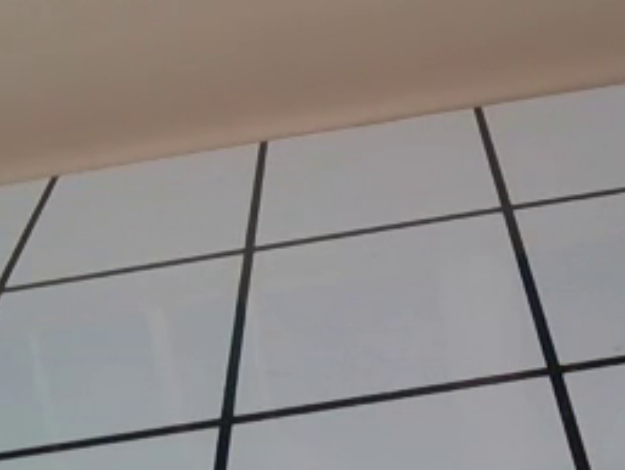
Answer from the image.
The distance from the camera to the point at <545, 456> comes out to 247 mm.
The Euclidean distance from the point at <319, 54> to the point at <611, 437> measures 271 mm.
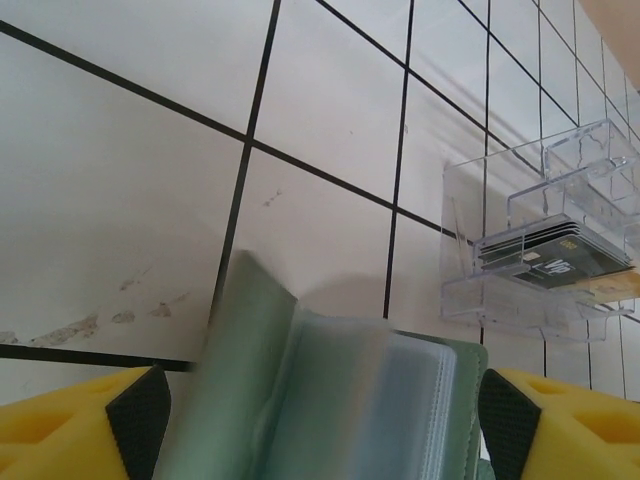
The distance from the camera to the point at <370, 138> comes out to 231 mm.
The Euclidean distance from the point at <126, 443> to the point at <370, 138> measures 196 mm.
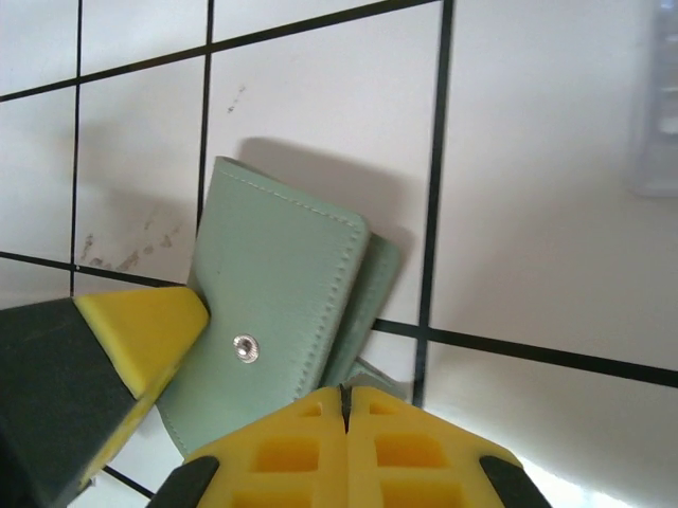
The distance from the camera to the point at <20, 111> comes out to 253 mm.
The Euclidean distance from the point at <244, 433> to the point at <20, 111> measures 282 mm.
